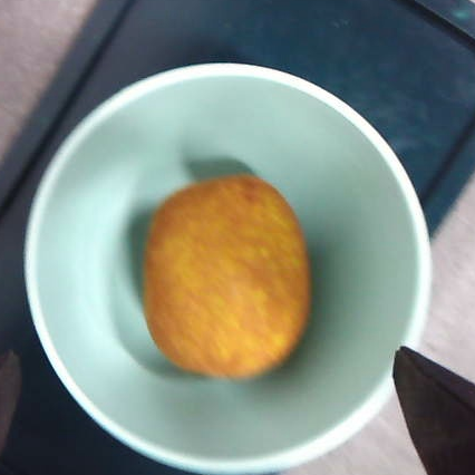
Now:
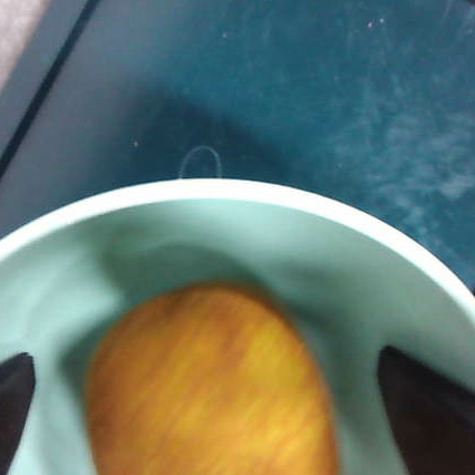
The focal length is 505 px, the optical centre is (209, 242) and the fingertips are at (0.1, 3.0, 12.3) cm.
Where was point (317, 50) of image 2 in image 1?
[297, 40]
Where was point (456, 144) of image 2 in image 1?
[395, 115]
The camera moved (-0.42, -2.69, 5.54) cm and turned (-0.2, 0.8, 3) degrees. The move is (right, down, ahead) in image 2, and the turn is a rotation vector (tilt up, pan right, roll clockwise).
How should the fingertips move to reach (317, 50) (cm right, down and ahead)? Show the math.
Match in image 1: (297, 40)
Lens distortion: small
With the camera's turn undone = (297, 40) rotated by (0.2, -0.8, -3) degrees = (279, 34)
Parallax in x = 279 - 317 = -38 px
Pixels from centre = 279 - 209 = 70 px
Depth = (focal length * move right - pixels from centre * move ahead) / parallax = (505 * (-0.42) - 70 * 5.54) / (-38) = (-212.1 - 387.8) / (-38) = -599.9 / (-38) = 15.8 cm
Right of the camera = (x - centre x) * depth / focal length = (317 - 209) * 15.8 / 505 = 3.4 cm
Down from the camera = (y - centre y) * depth / focal length = (50 - 242) * 15.8 / 505 = -6.0 cm
From the fingertips = (right, down, depth) - fingertips = (3.4, -6.0, 15.8) - (0.1, 3.0, 12.3) = (3.3, -9.0, 3.5) cm
Is that point where the fingertips would close? no
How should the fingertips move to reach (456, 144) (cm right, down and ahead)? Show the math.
Match in image 1: (395, 115)
Lens distortion: small
With the camera's turn undone = (395, 115) rotated by (0.2, -0.8, -3) degrees = (380, 104)
Parallax in x = 380 - 456 = -76 px
Pixels from centre = 380 - 209 = 171 px
Depth = (focal length * move right - pixels from centre * move ahead) / parallax = (505 * (-0.42) - 171 * 5.54) / (-76) = (-212.1 - 947.34) / (-76) = -1159.44 / (-76) = 15.3 cm
Right of the camera = (x - centre x) * depth / focal length = (456 - 209) * 15.3 / 505 = 7.5 cm
Down from the camera = (y - centre y) * depth / focal length = (144 - 242) * 15.3 / 505 = -3.0 cm
From the fingertips = (right, down, depth) - fingertips = (7.5, -3.0, 15.3) - (0.1, 3.0, 12.3) = (7.4, -6.0, 3.0) cm
Is that point where the fingertips would close? no
